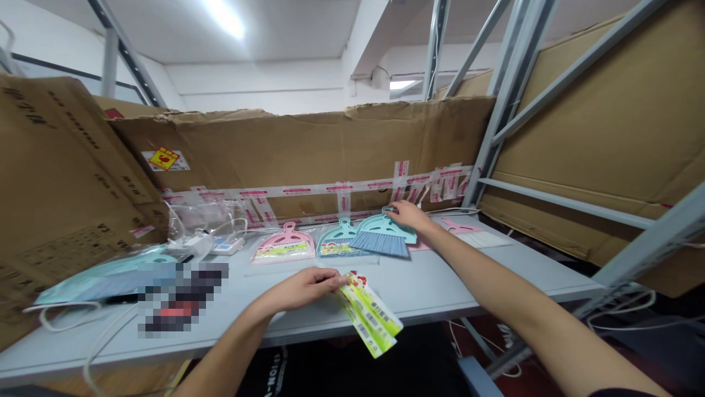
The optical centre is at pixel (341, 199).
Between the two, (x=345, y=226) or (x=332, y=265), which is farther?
(x=345, y=226)

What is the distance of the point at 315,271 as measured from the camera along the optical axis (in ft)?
1.04

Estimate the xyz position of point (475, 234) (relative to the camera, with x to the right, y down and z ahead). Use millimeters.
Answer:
(399, 140, 523)

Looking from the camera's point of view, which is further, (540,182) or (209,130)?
(540,182)

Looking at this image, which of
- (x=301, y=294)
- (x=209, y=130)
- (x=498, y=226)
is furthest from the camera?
(x=498, y=226)

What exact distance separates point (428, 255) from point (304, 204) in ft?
1.36

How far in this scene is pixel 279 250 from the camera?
1.641 ft

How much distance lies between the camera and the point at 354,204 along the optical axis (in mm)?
611

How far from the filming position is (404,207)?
1.666ft

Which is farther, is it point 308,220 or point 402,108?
point 308,220

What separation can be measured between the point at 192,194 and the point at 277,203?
10.24 inches

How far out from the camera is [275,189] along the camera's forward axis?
541 millimetres

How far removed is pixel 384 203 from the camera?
2.099 feet

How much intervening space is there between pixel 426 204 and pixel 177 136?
79.5 cm

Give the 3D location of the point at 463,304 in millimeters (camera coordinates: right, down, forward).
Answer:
(220, 253, 317)

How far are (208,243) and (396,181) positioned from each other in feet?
1.98

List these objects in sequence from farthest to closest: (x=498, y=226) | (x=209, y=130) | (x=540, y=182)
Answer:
1. (x=498, y=226)
2. (x=540, y=182)
3. (x=209, y=130)

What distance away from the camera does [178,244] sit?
1.638ft

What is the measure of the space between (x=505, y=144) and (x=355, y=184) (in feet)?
1.58

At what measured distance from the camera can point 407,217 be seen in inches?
18.94

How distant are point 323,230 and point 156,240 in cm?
56.3

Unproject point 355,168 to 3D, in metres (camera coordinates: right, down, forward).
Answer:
(0.043, -0.125, 0.529)

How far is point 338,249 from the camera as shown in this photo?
0.49 m
